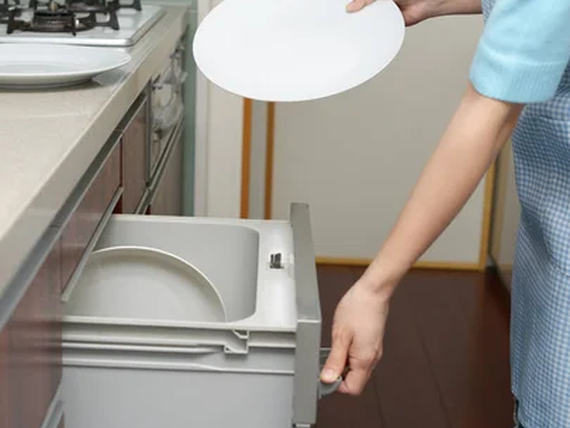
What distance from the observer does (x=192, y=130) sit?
256 centimetres

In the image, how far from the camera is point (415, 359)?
2.71m

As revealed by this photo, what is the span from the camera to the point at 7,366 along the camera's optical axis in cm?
86

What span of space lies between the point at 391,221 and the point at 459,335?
25.6 inches

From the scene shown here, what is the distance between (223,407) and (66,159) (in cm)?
34

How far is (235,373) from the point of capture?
114cm

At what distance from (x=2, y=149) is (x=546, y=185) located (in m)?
0.57

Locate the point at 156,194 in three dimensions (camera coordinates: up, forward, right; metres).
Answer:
(0.04, 2.07, -0.26)

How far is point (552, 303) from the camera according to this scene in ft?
3.68

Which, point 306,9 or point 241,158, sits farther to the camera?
point 241,158

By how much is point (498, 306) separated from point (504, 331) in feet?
0.75

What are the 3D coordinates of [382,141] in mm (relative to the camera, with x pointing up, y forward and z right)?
(237, 3378, 317)

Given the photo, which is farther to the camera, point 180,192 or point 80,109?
point 180,192

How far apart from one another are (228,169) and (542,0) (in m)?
1.71

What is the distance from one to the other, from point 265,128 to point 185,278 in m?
1.91

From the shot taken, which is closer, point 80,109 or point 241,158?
point 80,109

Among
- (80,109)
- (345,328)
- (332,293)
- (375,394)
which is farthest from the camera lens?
(332,293)

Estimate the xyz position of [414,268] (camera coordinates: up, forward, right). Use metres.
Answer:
(-0.18, 3.54, 0.44)

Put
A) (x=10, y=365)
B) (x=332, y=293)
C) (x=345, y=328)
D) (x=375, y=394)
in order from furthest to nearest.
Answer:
(x=332, y=293) > (x=375, y=394) > (x=345, y=328) > (x=10, y=365)

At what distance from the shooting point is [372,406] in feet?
8.01

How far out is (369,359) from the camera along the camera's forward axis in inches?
40.7

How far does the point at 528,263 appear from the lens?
47.8 inches

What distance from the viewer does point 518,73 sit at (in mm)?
923
